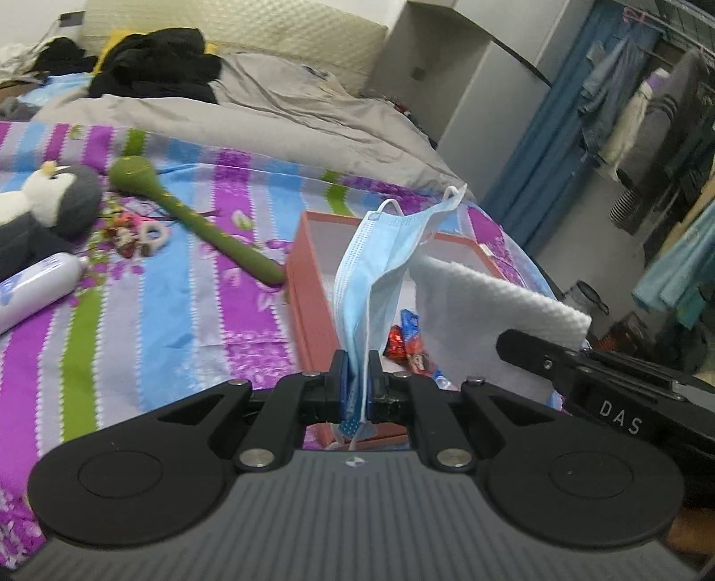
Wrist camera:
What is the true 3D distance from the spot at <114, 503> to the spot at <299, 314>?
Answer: 404 mm.
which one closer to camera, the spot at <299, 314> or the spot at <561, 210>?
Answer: The spot at <299, 314>.
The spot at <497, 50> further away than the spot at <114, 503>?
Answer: Yes.
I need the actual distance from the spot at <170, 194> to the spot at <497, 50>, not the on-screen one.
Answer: 1987 mm.
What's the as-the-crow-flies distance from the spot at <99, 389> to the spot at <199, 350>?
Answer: 139 mm.
